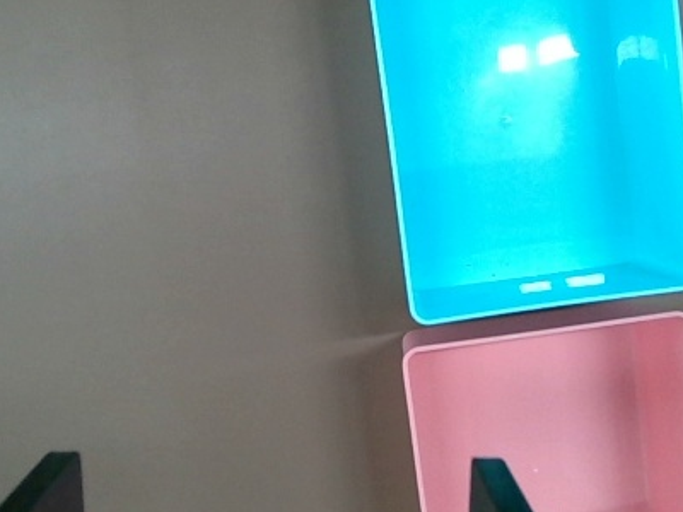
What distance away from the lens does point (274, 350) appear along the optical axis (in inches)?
25.34

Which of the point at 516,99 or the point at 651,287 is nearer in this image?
the point at 651,287

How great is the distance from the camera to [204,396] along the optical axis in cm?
64.7

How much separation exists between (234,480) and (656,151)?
49.9cm

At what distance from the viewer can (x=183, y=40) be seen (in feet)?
2.015

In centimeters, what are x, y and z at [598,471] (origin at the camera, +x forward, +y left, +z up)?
(65.5, -25.0, -21.0)

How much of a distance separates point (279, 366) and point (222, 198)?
171mm

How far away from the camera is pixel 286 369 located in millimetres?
645

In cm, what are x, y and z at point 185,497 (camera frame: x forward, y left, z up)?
(65.6, 15.5, -23.9)

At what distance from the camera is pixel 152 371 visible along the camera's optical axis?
0.644m

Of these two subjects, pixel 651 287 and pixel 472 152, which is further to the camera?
pixel 472 152

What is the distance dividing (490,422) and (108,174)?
0.440m

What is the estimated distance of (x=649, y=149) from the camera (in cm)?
58.8

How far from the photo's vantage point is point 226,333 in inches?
25.25

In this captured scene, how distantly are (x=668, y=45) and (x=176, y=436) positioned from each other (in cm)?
56.5

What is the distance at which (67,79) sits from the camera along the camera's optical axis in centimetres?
61.6
